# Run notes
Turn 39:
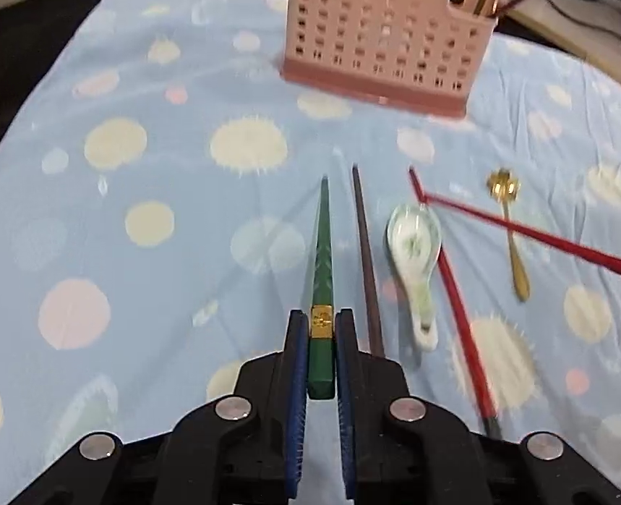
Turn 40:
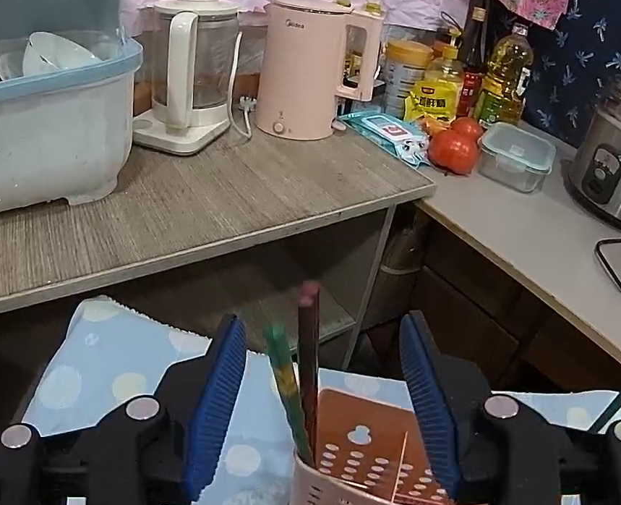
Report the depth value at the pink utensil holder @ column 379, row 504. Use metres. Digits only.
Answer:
0.215
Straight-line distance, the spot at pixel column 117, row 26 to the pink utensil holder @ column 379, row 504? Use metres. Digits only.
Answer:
0.578
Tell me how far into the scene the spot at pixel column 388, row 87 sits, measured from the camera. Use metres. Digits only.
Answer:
0.887
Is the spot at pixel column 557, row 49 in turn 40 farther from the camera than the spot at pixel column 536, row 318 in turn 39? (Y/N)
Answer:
Y
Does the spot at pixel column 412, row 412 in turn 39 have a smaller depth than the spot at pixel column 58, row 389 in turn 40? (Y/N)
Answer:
Y
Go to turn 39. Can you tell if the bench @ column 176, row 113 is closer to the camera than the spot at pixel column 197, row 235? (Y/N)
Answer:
N
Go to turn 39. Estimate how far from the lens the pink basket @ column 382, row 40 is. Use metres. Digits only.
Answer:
0.354
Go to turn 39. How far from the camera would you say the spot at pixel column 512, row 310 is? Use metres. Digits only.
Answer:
0.273
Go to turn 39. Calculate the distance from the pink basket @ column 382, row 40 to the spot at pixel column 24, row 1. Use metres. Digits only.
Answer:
0.472
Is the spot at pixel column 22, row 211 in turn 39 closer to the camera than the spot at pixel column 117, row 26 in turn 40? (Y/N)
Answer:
Y
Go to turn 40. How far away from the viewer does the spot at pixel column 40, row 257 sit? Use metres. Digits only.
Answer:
0.426
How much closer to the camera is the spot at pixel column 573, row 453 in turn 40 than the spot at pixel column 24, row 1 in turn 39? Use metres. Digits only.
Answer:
0.360
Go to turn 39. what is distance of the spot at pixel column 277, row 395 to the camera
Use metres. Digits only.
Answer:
0.082
